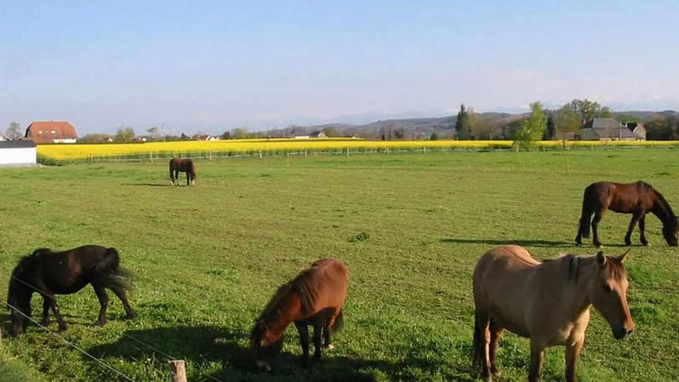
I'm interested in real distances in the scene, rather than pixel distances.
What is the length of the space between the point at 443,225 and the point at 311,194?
32.3 ft

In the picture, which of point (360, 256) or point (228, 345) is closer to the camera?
point (228, 345)

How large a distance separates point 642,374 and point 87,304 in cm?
754

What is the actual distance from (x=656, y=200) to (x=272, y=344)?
11847mm

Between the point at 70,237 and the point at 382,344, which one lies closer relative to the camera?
the point at 382,344

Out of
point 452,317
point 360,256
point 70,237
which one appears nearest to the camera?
point 452,317

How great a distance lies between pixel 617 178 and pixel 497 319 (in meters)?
28.9

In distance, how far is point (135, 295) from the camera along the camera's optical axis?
9.83 m

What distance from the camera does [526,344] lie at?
25.2 feet

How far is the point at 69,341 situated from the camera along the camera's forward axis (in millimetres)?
7793

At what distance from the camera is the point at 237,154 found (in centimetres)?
6212

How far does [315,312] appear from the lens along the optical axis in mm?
6840

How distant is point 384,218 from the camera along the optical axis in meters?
19.3

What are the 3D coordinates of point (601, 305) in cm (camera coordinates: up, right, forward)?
(-96, 220, 527)

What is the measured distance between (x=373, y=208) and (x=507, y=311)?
51.0 feet

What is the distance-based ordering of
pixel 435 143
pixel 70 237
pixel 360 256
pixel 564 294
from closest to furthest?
pixel 564 294, pixel 360 256, pixel 70 237, pixel 435 143

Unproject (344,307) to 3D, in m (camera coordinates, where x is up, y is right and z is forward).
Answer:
(-1.72, 0.08, 9.28)

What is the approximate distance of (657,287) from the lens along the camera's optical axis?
10414mm

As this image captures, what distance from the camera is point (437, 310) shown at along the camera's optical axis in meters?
9.39

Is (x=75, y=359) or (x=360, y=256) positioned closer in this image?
(x=75, y=359)

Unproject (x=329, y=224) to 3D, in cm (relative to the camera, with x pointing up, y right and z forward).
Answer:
(-96, -29, 1797)

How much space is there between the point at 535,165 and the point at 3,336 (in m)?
39.1

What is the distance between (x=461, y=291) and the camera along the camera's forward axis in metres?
10.3
